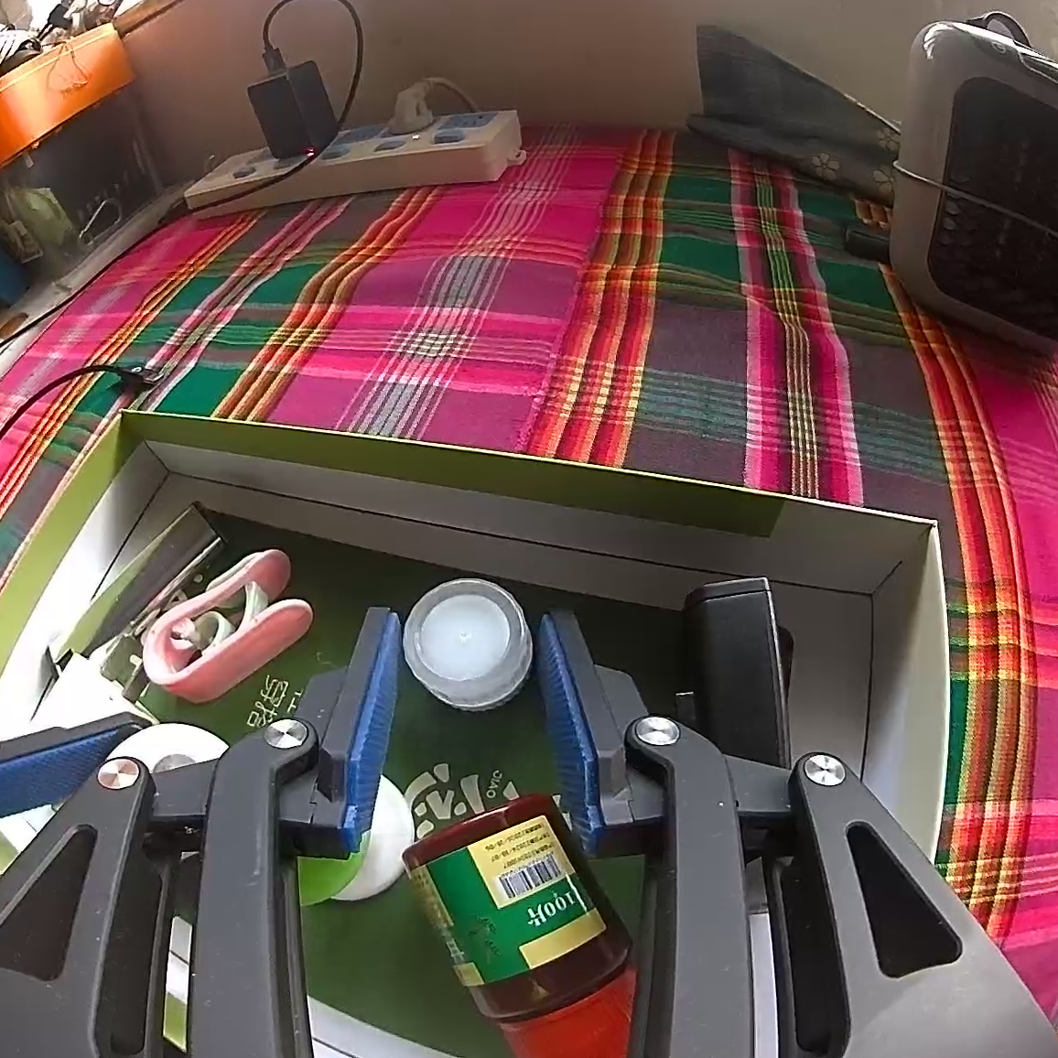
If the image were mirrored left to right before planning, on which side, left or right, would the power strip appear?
right
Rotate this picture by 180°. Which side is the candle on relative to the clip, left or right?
left
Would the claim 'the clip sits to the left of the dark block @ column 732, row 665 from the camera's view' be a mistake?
no
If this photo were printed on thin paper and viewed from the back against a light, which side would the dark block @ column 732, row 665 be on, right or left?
left
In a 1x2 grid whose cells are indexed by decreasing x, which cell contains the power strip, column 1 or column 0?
column 1
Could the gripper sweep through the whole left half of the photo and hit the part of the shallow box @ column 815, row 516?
no
